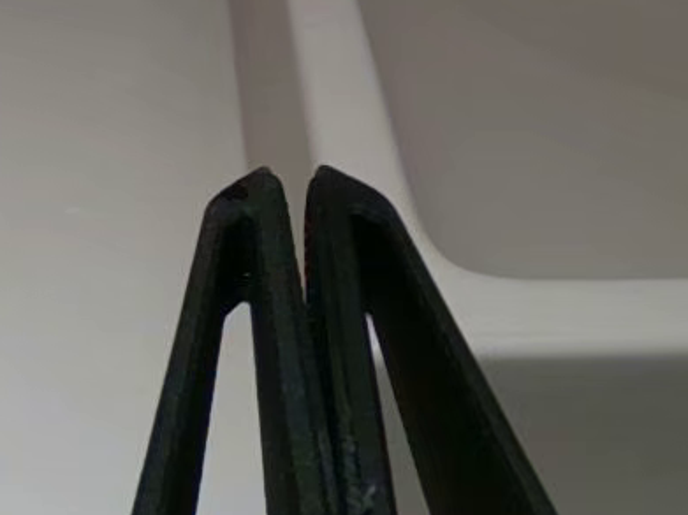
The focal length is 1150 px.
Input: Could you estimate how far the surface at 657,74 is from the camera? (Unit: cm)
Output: 44.6 centimeters
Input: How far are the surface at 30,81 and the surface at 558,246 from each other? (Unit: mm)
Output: 162 millimeters
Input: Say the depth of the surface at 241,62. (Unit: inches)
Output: 12.4 inches
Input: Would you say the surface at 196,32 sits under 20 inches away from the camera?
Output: Yes
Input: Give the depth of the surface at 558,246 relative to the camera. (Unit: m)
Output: 0.351 meters
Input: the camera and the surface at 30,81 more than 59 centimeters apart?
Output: No
